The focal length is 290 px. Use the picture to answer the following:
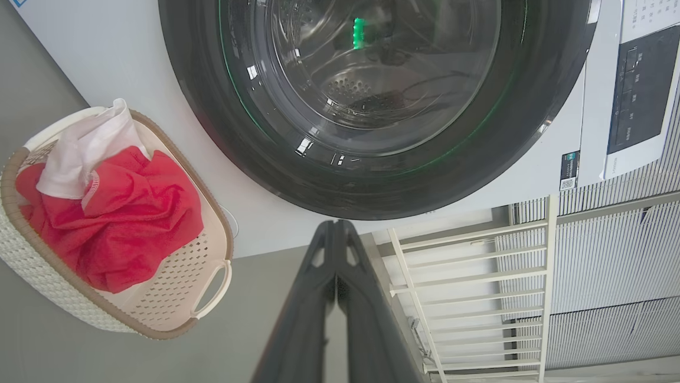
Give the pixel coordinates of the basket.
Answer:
(10, 252)

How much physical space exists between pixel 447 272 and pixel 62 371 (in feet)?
5.822

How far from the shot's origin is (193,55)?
0.360m

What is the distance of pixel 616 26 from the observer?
329 millimetres

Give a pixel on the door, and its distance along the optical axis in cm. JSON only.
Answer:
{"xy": [205, 123], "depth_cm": 40.8}

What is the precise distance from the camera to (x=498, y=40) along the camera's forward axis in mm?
337

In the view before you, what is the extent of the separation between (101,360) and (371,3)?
0.635m

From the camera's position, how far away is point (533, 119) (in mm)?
350

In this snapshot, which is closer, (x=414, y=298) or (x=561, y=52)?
(x=561, y=52)

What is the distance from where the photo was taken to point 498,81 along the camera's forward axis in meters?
0.354

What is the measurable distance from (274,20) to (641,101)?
19.89 inches

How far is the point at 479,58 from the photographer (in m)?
0.353

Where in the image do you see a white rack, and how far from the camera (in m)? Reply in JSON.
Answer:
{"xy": [480, 278], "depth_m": 1.656}

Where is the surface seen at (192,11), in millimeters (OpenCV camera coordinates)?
(-172, -211, 334)

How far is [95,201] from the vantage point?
0.320 metres

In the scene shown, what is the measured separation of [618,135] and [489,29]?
25.0 cm

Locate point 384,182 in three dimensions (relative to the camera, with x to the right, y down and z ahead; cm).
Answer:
(6.9, -1.2, 43.2)

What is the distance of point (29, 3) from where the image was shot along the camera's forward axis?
379 mm

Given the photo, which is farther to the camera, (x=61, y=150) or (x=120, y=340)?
(x=120, y=340)

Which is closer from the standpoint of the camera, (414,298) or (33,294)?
(33,294)
